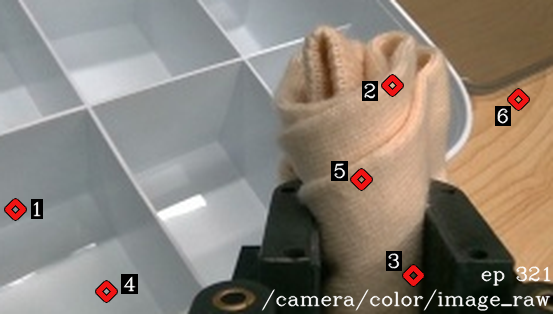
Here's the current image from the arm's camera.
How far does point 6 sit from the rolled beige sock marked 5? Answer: Approx. 0.296m
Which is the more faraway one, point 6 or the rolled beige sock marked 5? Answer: Point 6
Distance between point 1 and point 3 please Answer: Approx. 0.154m
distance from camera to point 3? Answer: Approx. 0.087m
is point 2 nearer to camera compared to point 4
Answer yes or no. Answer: Yes
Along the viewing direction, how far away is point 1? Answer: Approx. 0.187m
